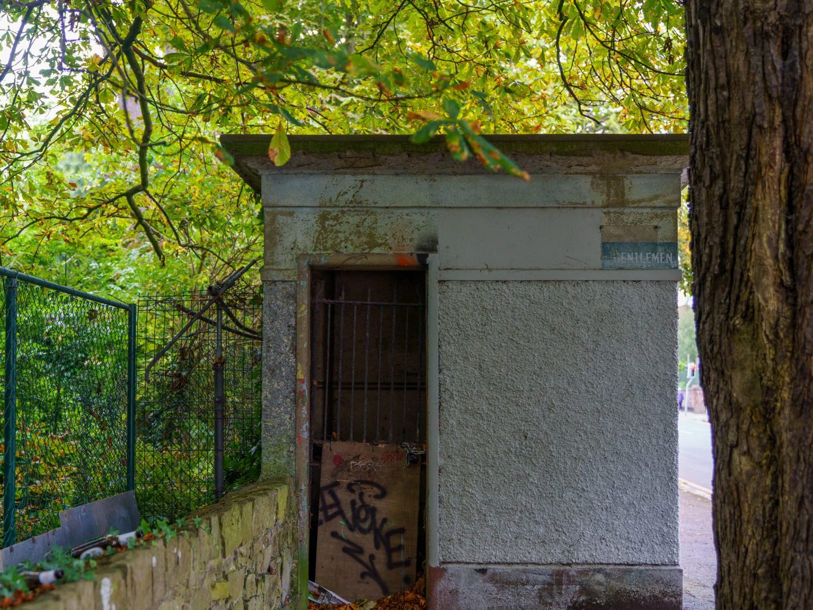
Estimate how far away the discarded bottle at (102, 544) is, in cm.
321.3
